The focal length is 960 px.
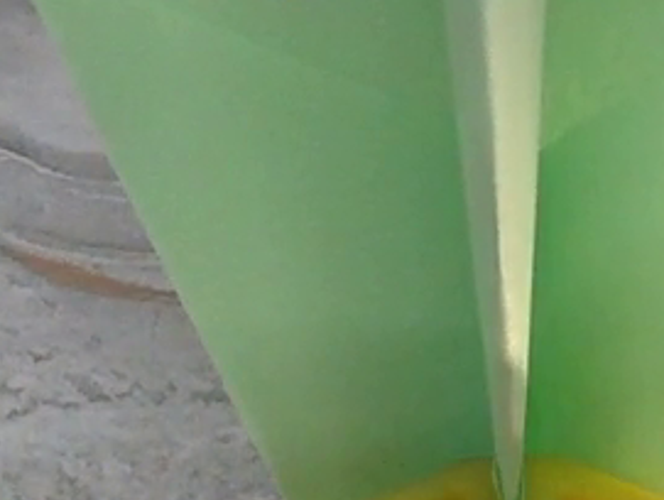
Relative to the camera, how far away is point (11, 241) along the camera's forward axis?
0.119 m

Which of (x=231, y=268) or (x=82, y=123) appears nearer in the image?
(x=231, y=268)

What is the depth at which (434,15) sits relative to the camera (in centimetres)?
7.0

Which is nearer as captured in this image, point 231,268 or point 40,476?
point 231,268

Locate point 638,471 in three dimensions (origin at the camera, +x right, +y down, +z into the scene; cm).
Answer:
(2.9, 2.1, 8.9)

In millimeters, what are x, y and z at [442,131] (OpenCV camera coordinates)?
(9, -9, 74)

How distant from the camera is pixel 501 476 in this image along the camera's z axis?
0.259 ft

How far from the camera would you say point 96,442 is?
12.5 centimetres

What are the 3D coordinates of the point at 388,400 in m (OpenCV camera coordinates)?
(0.005, 0.014, 0.089)

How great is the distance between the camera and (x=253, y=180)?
0.078m

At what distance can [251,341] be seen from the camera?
0.288ft

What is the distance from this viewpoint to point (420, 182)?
3.01 inches

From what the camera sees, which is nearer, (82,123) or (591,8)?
(591,8)

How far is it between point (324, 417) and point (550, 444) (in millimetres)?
21

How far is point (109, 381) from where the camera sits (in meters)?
0.123

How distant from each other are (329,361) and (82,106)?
1.85 inches

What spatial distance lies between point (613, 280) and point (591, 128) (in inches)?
0.57

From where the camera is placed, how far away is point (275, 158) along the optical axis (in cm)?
7.7
